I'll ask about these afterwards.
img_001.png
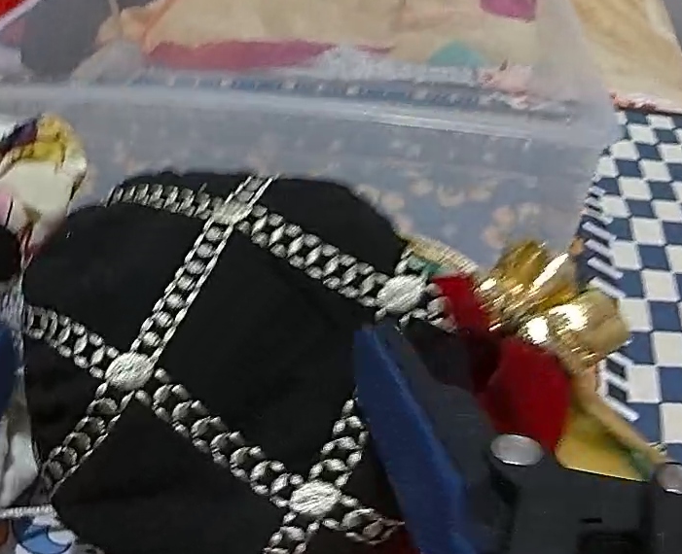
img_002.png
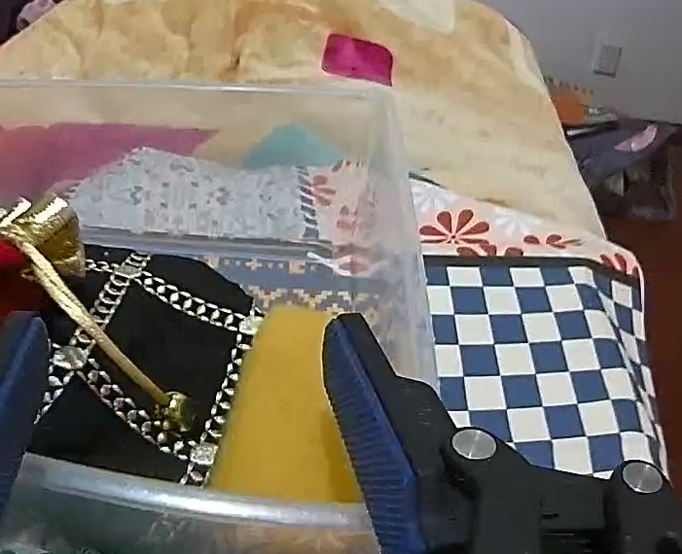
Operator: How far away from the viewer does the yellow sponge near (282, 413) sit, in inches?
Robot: 5.7in
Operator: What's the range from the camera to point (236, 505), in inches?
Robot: 4.1in
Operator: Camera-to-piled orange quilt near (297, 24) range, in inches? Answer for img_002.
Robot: 26.4in
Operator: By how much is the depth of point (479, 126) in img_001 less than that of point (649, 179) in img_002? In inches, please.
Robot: 49.6in
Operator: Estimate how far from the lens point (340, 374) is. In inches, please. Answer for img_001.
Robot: 4.8in
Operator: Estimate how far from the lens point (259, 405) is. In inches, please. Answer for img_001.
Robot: 4.7in
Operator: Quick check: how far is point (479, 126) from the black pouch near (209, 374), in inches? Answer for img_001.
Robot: 3.9in
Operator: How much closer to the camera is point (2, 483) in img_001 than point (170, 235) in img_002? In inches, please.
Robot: 4.2in
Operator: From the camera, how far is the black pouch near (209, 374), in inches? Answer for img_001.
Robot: 4.7in
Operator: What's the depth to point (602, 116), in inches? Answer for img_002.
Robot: 53.1in
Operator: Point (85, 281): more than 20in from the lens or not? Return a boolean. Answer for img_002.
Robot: false
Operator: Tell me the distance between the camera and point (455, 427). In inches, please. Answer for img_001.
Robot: 3.5in
